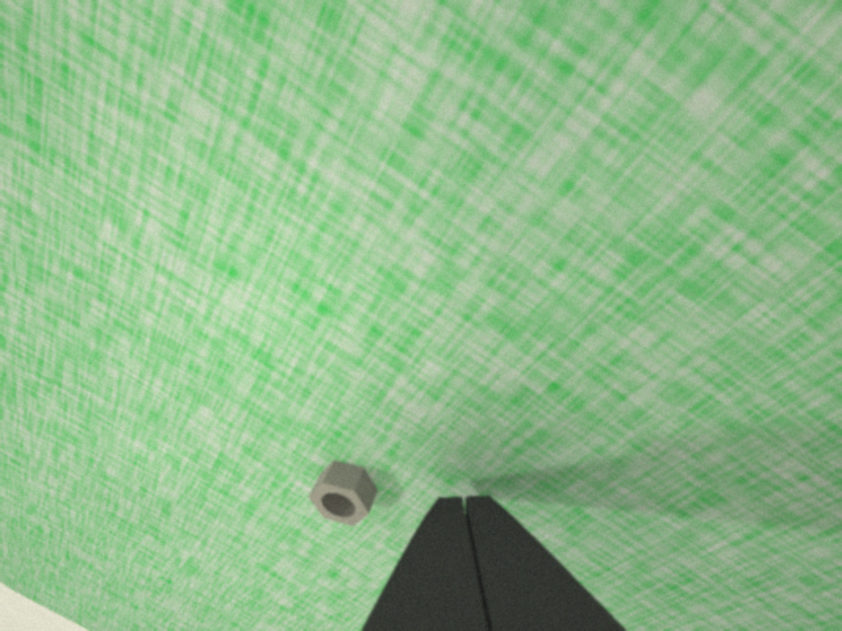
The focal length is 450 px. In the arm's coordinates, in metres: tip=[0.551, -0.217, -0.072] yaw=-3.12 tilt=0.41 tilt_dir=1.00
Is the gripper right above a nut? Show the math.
Nut: at (347, 485)
Where the gripper would land: (466, 486)
Offset right in the picture ~ -0.038 m
Offset up in the picture ~ 0.002 m
Picture right, in the arm's axes = (cos(yaw), sin(yaw)) = (cos(-3.12), sin(-3.12)) = (-1.000, -0.022)
Picture up, in the arm's axes = (-sin(yaw), cos(yaw)) = (0.022, -1.000)
Move = offset right * picture right + offset up * picture up = -0.038 * (-1.000, -0.022) + 0.002 * (0.022, -1.000) = (0.038, -0.001) m
Target = tip + move = (0.551, -0.217) + (0.038, -0.001) = (0.589, -0.218) m
Length of the move = sqrt(0.038**2 + (-0.001)**2) = 0.038 m
Lined up (within 0.02 m)? 0.038 >= 0.02, so no
